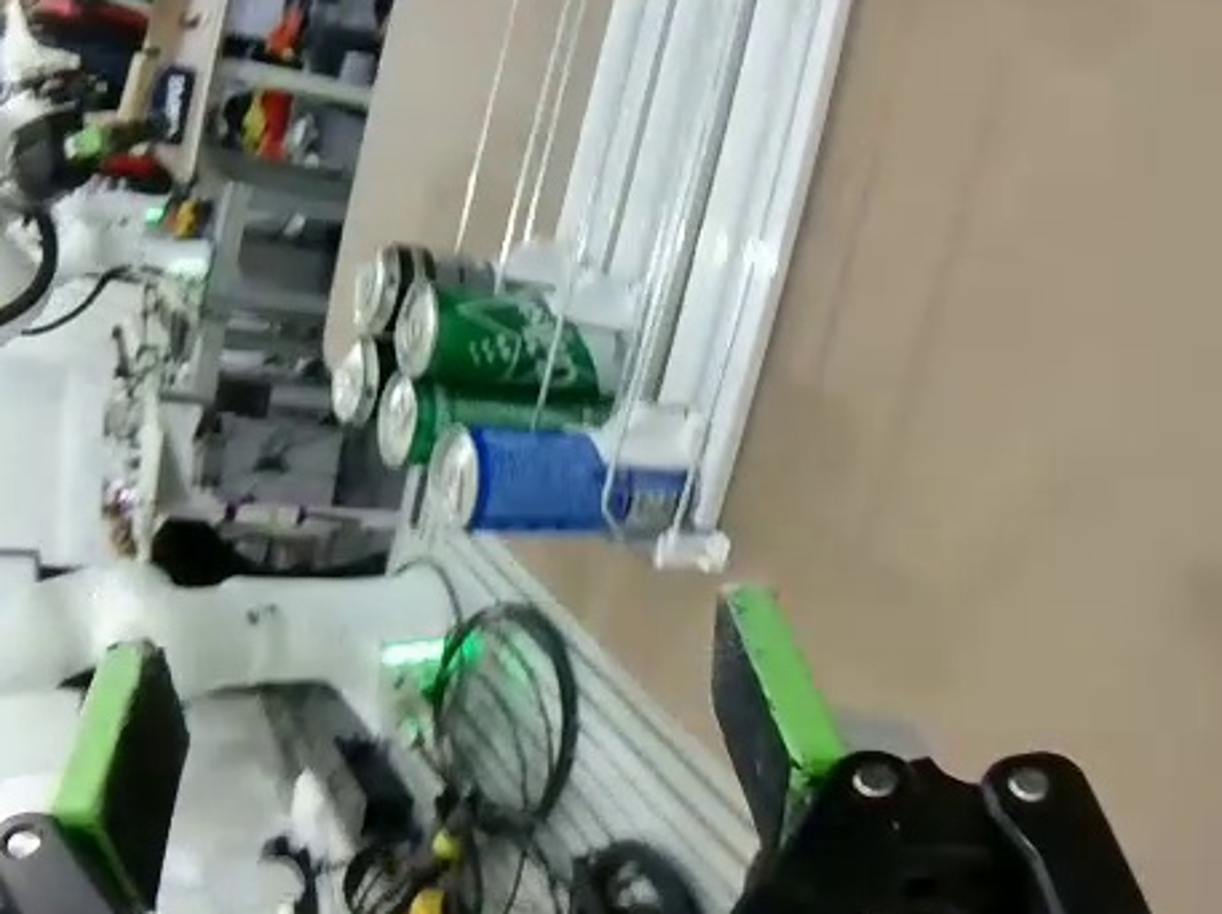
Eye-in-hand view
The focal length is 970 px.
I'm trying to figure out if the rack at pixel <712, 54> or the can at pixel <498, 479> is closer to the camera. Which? The can.
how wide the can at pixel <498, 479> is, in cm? 5.0 cm.
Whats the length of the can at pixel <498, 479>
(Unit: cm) 13.1 cm.
